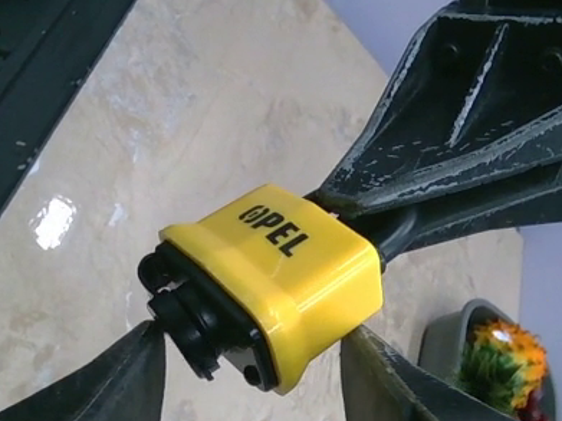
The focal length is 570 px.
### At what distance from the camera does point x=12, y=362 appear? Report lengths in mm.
~338 millimetres

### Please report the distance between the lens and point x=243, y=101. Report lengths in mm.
~554 millimetres

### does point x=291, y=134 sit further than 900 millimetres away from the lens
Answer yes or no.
No

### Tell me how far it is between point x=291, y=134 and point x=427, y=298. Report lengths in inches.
~10.7 inches

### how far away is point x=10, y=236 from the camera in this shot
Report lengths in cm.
~36.0 centimetres

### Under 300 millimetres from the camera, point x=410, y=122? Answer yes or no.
Yes

